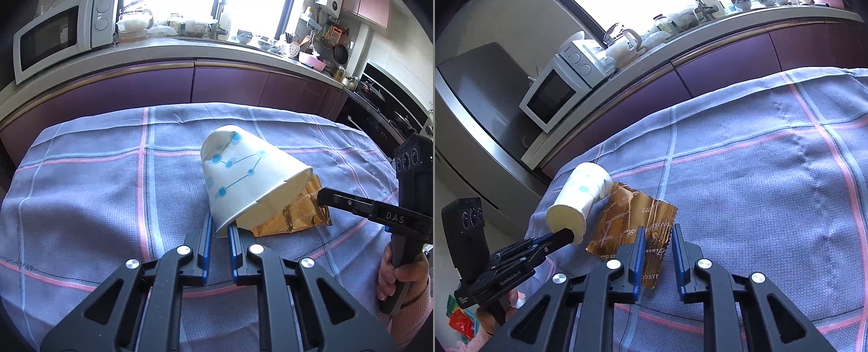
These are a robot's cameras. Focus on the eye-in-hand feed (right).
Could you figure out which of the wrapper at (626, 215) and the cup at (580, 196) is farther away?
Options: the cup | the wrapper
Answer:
the cup
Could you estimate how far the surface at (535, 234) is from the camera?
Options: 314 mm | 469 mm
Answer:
314 mm
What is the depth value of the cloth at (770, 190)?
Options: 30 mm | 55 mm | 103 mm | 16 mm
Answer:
103 mm
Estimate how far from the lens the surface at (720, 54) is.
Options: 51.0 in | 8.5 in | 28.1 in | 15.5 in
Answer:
15.5 in
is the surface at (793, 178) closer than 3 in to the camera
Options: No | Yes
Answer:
No
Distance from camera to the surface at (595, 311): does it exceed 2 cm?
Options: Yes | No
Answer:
Yes
